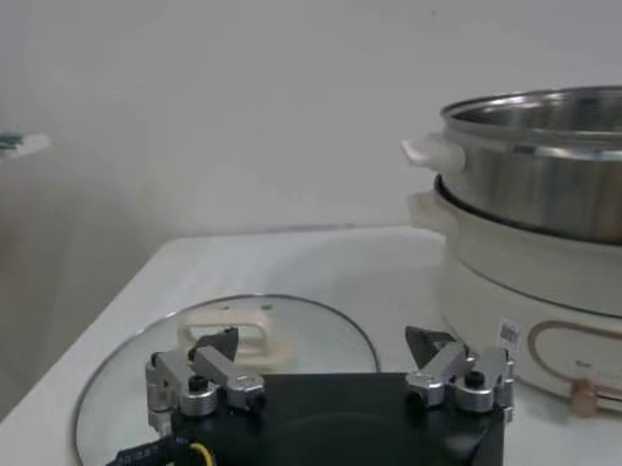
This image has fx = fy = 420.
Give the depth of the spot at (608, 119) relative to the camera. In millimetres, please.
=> 458 millimetres
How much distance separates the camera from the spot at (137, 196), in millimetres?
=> 736 millimetres
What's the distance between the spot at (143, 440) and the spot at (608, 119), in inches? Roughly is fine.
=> 22 inches
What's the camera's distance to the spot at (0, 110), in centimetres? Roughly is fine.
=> 69 centimetres
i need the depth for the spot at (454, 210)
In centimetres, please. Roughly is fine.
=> 37 centimetres
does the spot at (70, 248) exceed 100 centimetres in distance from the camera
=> No
